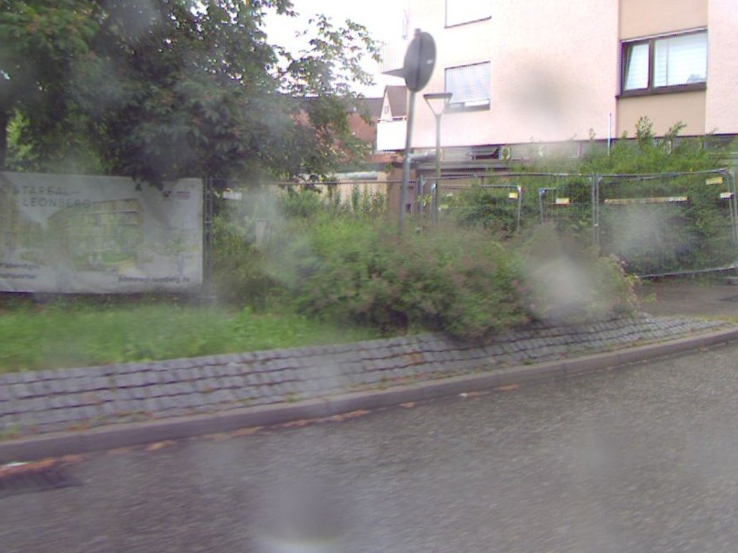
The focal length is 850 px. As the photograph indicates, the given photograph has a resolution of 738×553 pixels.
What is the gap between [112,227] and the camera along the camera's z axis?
1262cm

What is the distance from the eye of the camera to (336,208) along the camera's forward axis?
1050 inches

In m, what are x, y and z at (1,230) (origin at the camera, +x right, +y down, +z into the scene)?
(-5.49, -0.64, 12.10)

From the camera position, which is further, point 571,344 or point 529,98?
point 529,98

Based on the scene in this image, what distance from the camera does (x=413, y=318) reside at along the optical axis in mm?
8303

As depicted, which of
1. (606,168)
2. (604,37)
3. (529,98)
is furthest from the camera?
(529,98)

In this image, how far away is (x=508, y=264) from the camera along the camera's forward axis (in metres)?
8.80

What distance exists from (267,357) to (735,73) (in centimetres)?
1702

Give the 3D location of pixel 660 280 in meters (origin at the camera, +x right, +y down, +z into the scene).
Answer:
(5.18, 0.03, 16.47)

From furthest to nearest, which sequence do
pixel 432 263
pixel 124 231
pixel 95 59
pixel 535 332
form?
1. pixel 124 231
2. pixel 95 59
3. pixel 535 332
4. pixel 432 263

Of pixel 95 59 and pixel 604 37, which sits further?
pixel 604 37

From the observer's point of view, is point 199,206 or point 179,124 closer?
point 179,124

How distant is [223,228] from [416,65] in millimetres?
16660

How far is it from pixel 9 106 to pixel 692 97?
1651 centimetres

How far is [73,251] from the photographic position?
12412 millimetres

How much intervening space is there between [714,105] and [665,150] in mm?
2888

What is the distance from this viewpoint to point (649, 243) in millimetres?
17727

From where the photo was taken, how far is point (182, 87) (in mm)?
11316

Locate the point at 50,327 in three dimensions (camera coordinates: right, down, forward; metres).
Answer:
(-2.50, 0.40, 6.45)

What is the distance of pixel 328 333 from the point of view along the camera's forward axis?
772cm

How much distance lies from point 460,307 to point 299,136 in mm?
8466

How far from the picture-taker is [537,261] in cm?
874

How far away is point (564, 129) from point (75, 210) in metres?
15.9
